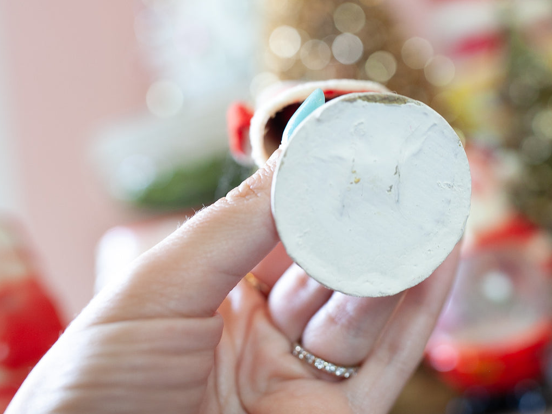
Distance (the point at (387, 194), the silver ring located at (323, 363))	6.5 centimetres.
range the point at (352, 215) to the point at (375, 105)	2.5 centimetres.
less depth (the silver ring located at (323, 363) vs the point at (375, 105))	The point at (375, 105).
